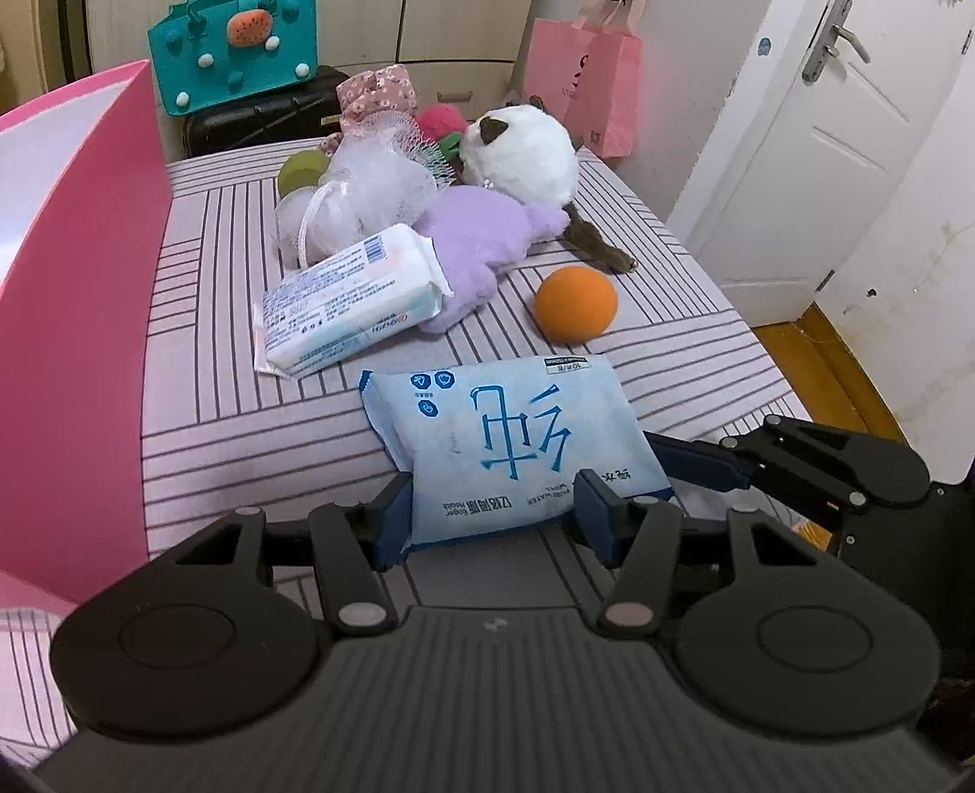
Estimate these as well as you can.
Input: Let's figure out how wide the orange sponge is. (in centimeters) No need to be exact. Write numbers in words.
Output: four centimetres
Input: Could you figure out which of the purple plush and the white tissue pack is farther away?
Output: the purple plush
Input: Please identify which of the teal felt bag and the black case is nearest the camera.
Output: the teal felt bag
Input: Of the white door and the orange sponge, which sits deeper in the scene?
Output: the white door
